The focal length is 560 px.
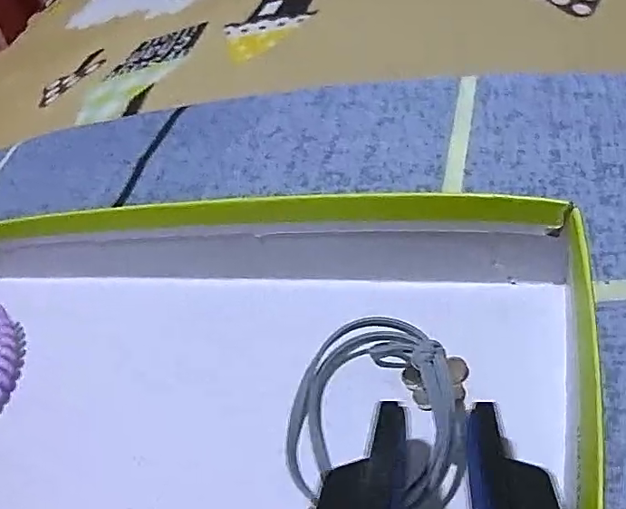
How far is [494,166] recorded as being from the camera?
0.624 feet

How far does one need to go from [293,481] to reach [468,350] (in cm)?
5.9

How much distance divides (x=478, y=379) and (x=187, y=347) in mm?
94

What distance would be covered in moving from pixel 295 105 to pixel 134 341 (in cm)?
13.2

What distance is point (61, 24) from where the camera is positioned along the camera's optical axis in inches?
32.82

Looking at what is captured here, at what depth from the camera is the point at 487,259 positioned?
0.151m

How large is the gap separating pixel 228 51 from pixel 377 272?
1.322 feet

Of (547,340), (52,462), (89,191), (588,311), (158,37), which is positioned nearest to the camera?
(588,311)

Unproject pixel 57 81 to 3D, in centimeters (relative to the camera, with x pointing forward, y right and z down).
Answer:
(62.1, -32.6, -21.2)

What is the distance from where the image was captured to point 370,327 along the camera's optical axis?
15.6cm

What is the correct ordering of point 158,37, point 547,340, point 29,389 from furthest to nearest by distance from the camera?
1. point 158,37
2. point 29,389
3. point 547,340

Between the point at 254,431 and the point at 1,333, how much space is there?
133mm

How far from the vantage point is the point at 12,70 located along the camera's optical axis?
75.7 cm

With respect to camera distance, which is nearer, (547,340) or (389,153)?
(547,340)

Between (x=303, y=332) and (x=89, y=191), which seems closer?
(x=303, y=332)

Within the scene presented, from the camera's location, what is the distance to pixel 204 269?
0.193 metres

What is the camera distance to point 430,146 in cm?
20.8

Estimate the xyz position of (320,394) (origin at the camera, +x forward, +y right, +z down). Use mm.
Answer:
(149, 1, 38)

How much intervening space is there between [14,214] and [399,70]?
11.13 inches

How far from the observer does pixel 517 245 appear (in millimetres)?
145

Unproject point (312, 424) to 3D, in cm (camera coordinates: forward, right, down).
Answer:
(14.3, -0.1, 4.4)

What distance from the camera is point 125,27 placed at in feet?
2.240

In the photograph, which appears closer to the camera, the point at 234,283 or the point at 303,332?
the point at 303,332
